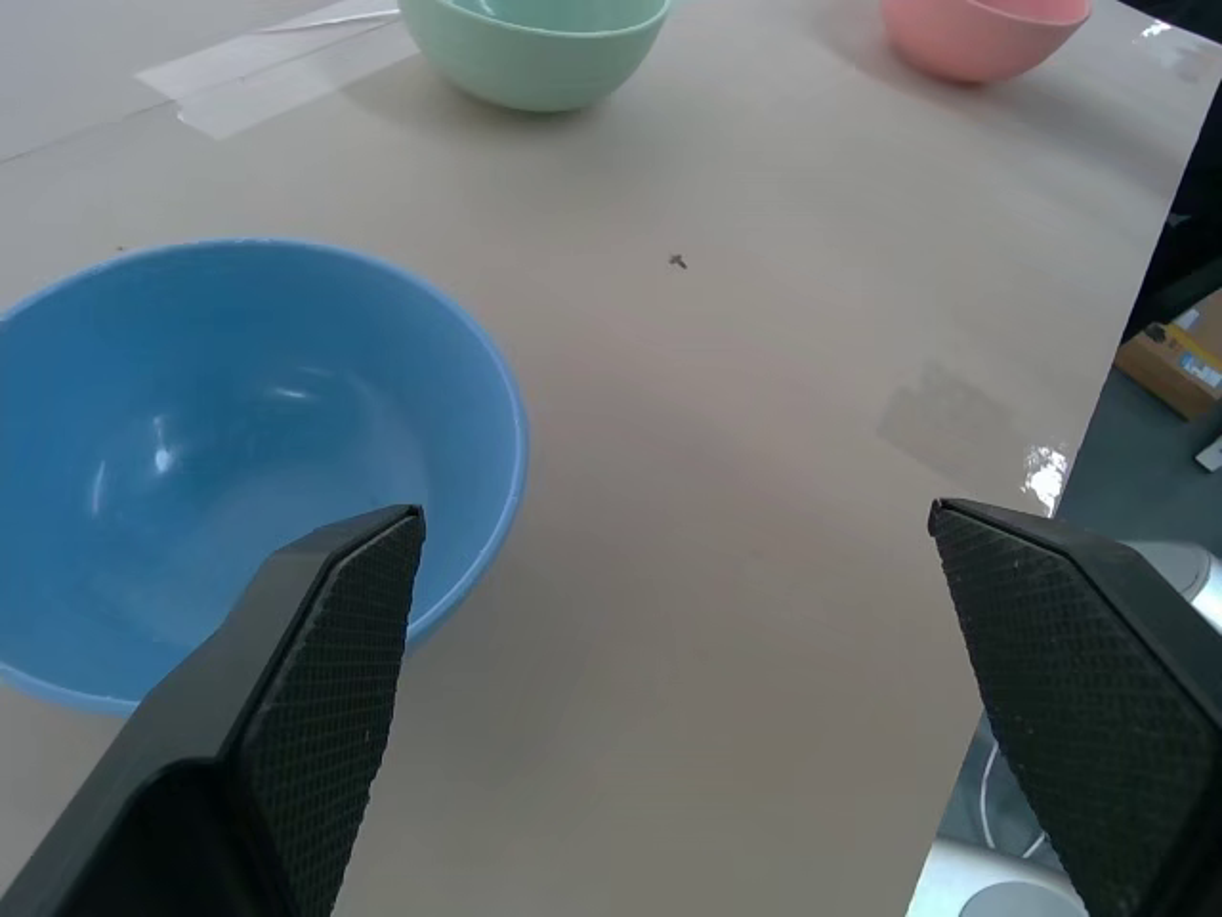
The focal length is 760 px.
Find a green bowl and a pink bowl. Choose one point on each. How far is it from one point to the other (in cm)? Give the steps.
Green bowl: pixel (537, 46), depth ≈ 31.8 cm
Pink bowl: pixel (984, 35), depth ≈ 44.4 cm
Offset in the image plane ≈ 26.6 cm
Depth offset = 44.4 - 31.8 = 12.6 cm
Total distance = √(offset in the image plane² + depth offset²) = √(26.6² + 12.6²) = 29.4 cm
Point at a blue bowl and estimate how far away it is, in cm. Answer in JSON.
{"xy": [231, 440], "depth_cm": 21.2}
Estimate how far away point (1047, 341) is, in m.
0.337
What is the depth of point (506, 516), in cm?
16.2
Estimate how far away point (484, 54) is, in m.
0.325
